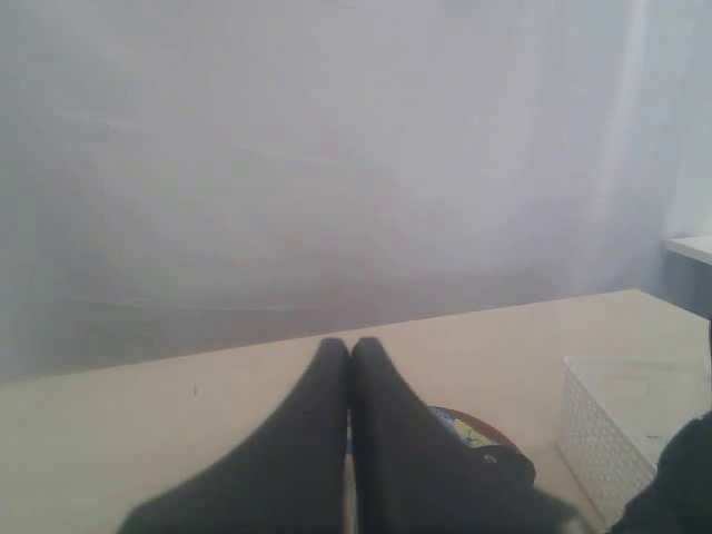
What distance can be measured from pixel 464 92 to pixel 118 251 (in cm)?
53.5

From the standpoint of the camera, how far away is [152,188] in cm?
70.5

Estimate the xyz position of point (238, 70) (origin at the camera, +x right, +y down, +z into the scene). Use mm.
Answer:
(-144, -215, 688)

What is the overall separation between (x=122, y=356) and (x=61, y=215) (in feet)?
0.719

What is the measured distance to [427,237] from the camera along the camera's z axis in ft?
2.928

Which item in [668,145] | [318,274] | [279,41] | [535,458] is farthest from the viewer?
[668,145]

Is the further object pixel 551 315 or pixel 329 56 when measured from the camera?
pixel 551 315

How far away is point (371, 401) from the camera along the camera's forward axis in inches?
3.51

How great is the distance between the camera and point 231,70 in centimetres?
68.5

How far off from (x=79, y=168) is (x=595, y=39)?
76.5 cm

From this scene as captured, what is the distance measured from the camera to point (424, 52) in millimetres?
768

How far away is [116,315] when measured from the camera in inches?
29.46

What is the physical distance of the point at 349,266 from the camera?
0.857 metres

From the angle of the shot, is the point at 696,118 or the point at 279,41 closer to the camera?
the point at 279,41

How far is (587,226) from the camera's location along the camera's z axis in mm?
1018

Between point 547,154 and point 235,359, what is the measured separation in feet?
1.965

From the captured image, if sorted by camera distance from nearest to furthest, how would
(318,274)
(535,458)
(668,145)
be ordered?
(535,458), (318,274), (668,145)

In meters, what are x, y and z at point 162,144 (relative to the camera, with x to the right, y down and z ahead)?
(-0.239, -0.123, 0.689)

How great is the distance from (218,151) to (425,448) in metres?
0.686

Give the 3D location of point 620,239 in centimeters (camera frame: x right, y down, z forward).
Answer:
(51.4, -0.5, 106.5)

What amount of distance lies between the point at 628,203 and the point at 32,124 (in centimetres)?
96.9

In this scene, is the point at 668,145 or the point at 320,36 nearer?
the point at 320,36

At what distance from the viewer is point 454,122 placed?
82.9 cm
